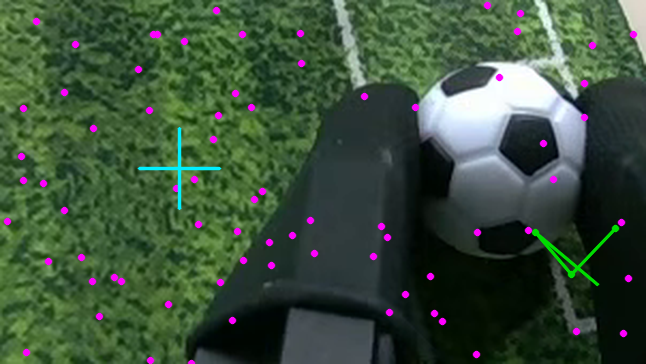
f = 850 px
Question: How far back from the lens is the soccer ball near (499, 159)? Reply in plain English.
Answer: The z-distance from the camera to the soccer ball near (499, 159) is 84 millimeters.

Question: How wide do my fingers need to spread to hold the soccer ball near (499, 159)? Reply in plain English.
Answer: A grasp on the soccer ball near (499, 159) requires a jaw opening of about 16 millimeters.

